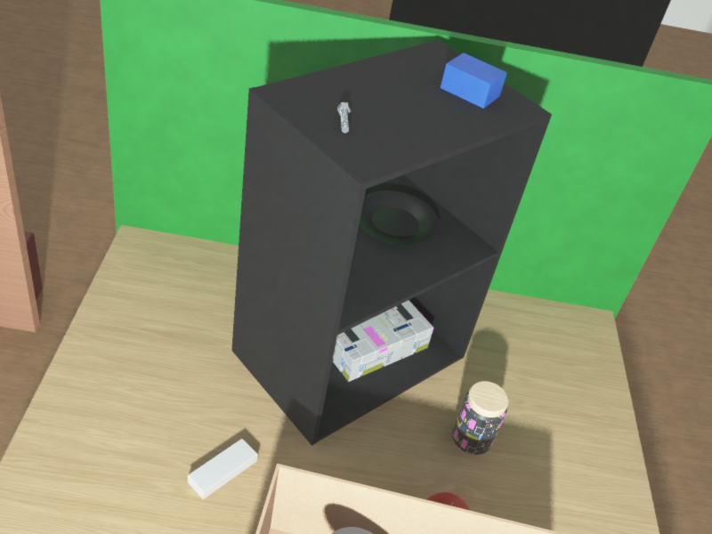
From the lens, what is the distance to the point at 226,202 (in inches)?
63.67

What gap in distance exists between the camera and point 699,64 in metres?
4.80

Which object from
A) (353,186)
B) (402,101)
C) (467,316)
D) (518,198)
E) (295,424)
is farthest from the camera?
(467,316)

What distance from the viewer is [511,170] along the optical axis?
1.27m

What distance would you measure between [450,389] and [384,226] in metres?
0.35

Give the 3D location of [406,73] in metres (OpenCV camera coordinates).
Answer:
(0.077, -0.295, 1.207)

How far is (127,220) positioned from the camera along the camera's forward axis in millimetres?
1674

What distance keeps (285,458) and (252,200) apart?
0.44m

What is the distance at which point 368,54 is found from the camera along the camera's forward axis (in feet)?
4.50

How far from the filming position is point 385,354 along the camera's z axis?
1.46 meters

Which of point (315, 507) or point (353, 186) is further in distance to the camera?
point (315, 507)

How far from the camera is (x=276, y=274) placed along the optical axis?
48.55 inches

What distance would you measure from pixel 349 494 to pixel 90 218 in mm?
2154

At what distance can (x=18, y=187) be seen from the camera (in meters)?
3.04

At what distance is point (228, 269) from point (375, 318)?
1.123 ft

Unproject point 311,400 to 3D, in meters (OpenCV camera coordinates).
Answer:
(-0.073, 0.216, 1.289)

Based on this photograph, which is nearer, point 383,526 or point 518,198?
point 383,526
